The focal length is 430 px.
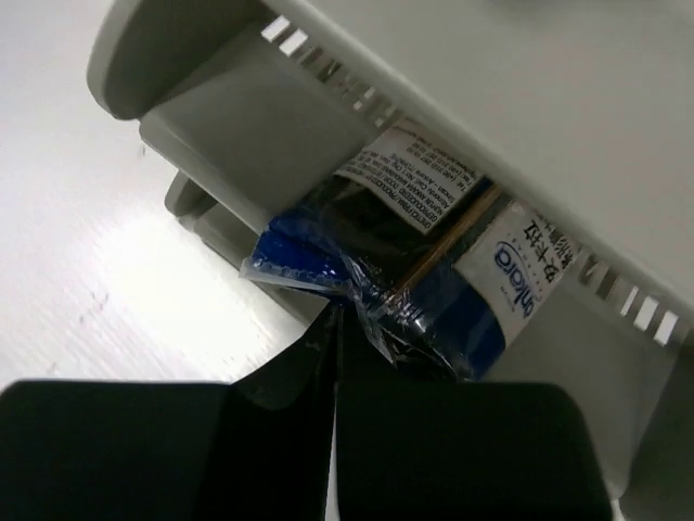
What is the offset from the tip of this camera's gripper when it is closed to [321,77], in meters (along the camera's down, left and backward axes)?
(-0.095, 0.009, -0.030)

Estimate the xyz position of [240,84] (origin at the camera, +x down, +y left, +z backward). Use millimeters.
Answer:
(-67, 45, -164)

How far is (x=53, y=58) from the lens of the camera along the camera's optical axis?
27.8 cm

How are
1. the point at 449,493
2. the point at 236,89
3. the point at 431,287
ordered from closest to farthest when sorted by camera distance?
the point at 449,493
the point at 431,287
the point at 236,89

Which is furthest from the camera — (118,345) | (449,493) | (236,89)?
(118,345)

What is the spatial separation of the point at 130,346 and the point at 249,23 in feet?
0.593

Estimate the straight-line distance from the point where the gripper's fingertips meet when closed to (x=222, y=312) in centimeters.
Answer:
12.8

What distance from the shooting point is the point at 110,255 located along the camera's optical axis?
249mm

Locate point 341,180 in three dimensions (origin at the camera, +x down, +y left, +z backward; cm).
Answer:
(-2.5, 0.5, -14.1)

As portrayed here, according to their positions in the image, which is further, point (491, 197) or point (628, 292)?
point (628, 292)

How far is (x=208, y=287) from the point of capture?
0.836ft

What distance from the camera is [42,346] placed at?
0.230 m

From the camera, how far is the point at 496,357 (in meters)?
0.136

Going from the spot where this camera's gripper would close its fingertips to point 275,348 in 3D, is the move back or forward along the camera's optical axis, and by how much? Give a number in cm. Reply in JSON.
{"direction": "forward", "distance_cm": 10.3}

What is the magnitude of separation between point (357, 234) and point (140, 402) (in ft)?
0.330

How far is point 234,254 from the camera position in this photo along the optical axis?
24.7cm

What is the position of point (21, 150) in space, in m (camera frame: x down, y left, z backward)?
(-0.065, 0.205, -0.257)

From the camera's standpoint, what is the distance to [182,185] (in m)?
0.240

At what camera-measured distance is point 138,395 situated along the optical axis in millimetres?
34

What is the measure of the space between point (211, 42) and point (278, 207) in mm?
72

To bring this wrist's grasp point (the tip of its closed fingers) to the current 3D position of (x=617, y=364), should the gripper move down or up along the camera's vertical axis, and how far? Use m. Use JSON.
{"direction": "down", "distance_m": 0.022}

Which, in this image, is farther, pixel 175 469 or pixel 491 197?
pixel 491 197

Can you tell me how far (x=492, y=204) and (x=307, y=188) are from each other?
0.065 meters

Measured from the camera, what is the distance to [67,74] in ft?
0.906

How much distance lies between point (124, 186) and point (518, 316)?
0.791 feet

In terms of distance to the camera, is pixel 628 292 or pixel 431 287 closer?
pixel 431 287

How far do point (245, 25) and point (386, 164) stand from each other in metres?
0.090
